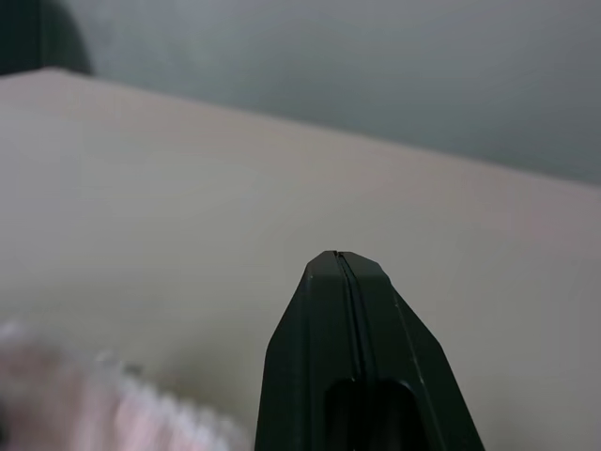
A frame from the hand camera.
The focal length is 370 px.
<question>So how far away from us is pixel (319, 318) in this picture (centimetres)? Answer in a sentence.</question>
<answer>Along the camera's viewing axis, pixel (319, 318) is 6.5 centimetres out.</answer>
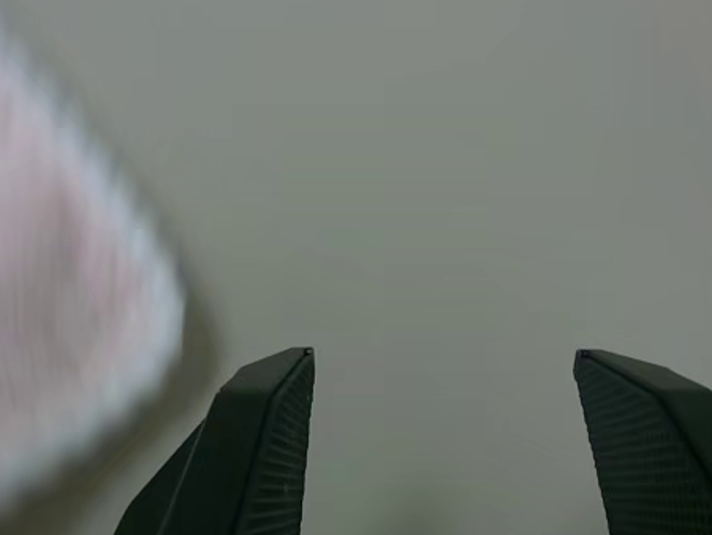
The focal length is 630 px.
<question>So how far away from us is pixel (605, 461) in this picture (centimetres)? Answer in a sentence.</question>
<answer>Along the camera's viewing axis, pixel (605, 461) is 9.0 centimetres out.</answer>
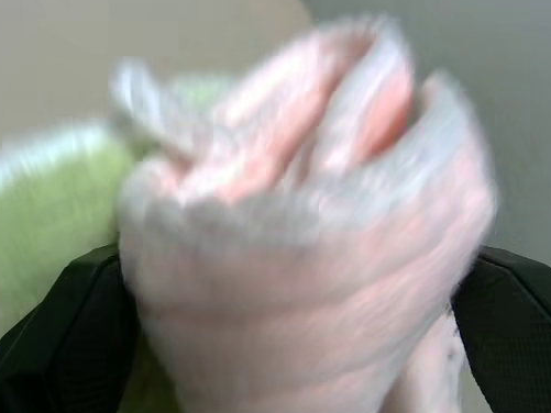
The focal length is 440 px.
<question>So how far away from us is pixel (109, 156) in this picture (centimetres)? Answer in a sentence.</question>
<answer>Along the camera's viewing axis, pixel (109, 156) is 9.6 centimetres out.</answer>
